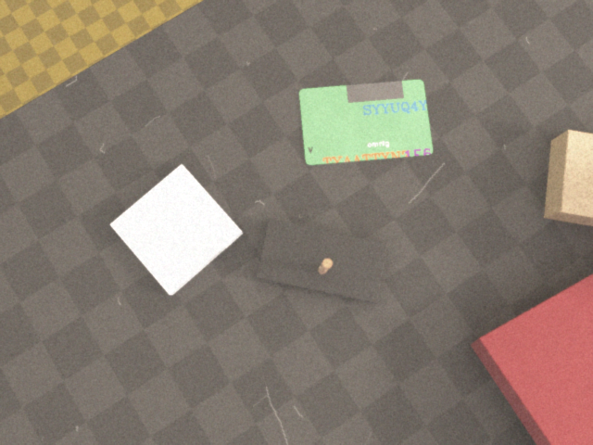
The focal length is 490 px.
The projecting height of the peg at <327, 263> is 2.2in.
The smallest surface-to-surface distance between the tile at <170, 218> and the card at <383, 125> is 2.5in.
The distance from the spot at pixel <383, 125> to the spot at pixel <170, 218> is 6.1in.
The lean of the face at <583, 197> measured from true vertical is 90 deg.
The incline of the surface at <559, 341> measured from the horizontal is 15 deg.
